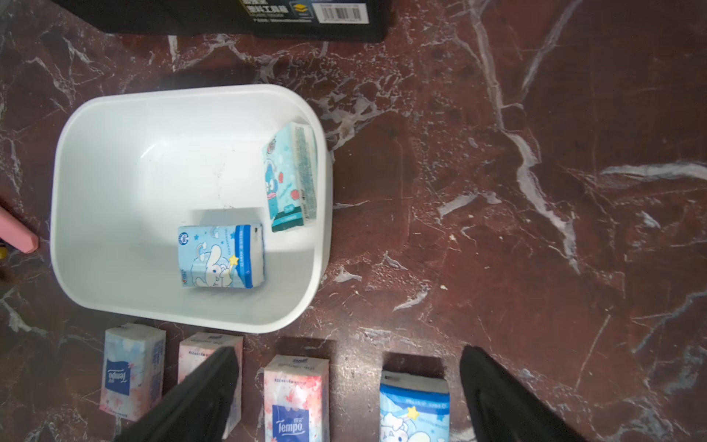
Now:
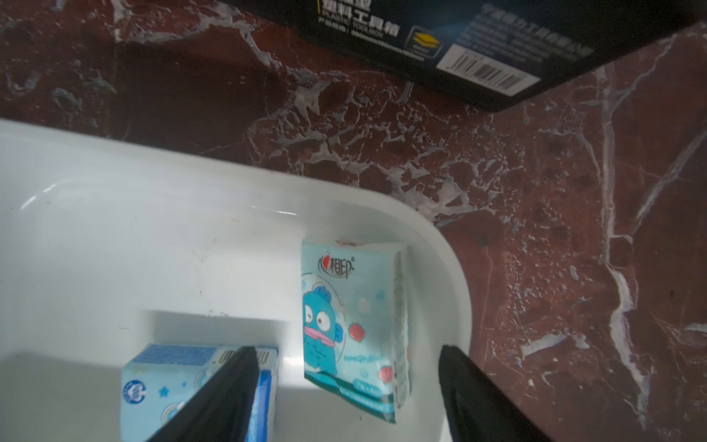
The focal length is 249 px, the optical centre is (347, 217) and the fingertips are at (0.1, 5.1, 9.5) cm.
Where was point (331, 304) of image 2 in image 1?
[272, 170]
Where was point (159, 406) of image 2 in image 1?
[195, 245]
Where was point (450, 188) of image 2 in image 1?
[362, 102]
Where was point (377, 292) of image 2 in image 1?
[284, 147]
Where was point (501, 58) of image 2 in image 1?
[336, 0]
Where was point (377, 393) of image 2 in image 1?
[292, 208]
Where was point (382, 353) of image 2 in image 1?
[291, 182]
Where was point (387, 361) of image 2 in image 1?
[295, 187]
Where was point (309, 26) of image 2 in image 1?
[253, 26]
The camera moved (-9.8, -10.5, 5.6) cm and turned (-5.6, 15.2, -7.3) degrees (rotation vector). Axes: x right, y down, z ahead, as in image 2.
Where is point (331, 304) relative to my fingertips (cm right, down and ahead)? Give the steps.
In image 1: (272, 170)
Lens distortion: small
Corrected for the turn = (272, 170) rotated by (5.6, -15.2, 7.3) degrees = (198, 121)
Disparity in y = 121 − 304 = -183 px
Pixels from centre = 121 − 217 = -96 px
Depth = (focal length × move down − pixels from centre × move ahead) ÷ disparity = (249 × (-10.5) − (-96) × 5.6) ÷ (-183) = (-2614.5 − (-537.6)) ÷ (-183) = -2076.9 ÷ (-183) = 11.3 cm
Right of the camera ≈ -0.7 cm
Down from the camera ≈ 3.7 cm
Offset = (right, down, depth) − fingertips = (-0.7, 3.7, 11.3) − (0.1, 5.1, 9.5) = (-0.8, -1.4, 1.8) cm
Between the fingers? no
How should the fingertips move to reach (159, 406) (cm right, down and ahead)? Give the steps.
In image 1: (195, 245)
Lens distortion: small
Corrected for the turn = (195, 245) rotated by (5.6, -15.2, 7.3) degrees = (83, 195)
Disparity in y = 195 − 406 = -211 px
Pixels from centre = 195 − 217 = -22 px
Depth = (focal length × move down − pixels from centre × move ahead) ÷ disparity = (249 × (-10.5) − (-22) × 5.6) ÷ (-211) = (-2614.5 − (-123.2)) ÷ (-211) = -2491.3 ÷ (-211) = 11.8 cm
Right of the camera ≈ -8.9 cm
Down from the camera ≈ 8.4 cm
Offset = (right, down, depth) − fingertips = (-8.9, 8.4, 11.8) − (0.1, 5.1, 9.5) = (-9.0, 3.3, 2.3) cm
Between the fingers? no
